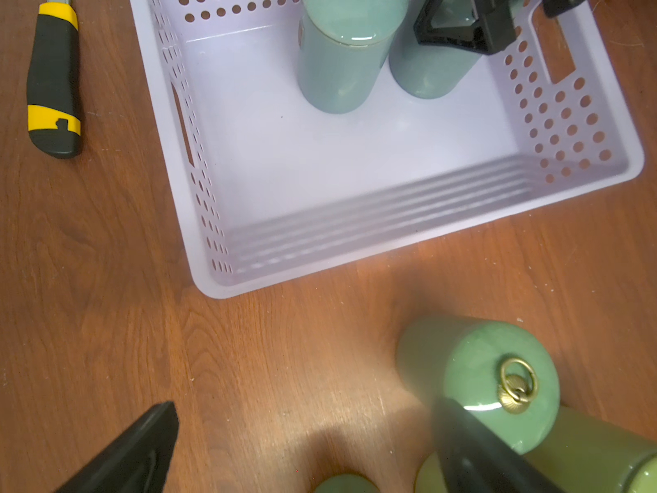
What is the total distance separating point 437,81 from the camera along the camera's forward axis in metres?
0.276

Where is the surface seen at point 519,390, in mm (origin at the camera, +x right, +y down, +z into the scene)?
(115, 82, 175)

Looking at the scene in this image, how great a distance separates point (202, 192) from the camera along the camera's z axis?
205mm

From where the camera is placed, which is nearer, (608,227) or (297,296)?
(297,296)

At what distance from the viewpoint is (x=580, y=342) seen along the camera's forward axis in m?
0.294

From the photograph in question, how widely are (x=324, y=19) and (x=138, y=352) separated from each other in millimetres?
292

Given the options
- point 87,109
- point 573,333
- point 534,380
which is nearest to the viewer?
point 534,380

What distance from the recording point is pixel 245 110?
26.9 centimetres

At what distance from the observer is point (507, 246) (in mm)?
295

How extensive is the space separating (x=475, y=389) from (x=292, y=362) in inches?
5.69

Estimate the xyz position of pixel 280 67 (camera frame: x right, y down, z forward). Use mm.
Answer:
(-50, -169, 280)

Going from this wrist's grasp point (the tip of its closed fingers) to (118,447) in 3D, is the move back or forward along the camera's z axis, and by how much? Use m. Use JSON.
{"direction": "back", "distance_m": 0.030}

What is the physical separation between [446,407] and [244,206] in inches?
8.69

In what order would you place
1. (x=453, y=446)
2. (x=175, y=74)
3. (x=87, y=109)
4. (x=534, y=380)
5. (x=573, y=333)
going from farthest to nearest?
(x=573, y=333) → (x=87, y=109) → (x=175, y=74) → (x=534, y=380) → (x=453, y=446)

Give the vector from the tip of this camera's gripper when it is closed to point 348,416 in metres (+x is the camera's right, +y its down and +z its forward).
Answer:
(0.025, 0.093, 0.157)

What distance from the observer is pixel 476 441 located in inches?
2.99

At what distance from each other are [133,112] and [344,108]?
0.672 feet

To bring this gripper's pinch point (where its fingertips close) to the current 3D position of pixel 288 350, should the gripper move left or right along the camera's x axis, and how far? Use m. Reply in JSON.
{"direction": "left", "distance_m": 0.030}

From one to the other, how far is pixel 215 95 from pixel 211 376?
0.821ft

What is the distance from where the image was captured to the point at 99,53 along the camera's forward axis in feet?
0.840

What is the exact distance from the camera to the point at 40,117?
224 mm

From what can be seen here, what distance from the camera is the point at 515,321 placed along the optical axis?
287 mm

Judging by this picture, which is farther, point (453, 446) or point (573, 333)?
point (573, 333)

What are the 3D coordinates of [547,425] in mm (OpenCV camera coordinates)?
(138, 107, 186)

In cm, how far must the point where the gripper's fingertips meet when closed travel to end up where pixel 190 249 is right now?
12.1

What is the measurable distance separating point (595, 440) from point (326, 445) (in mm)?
208
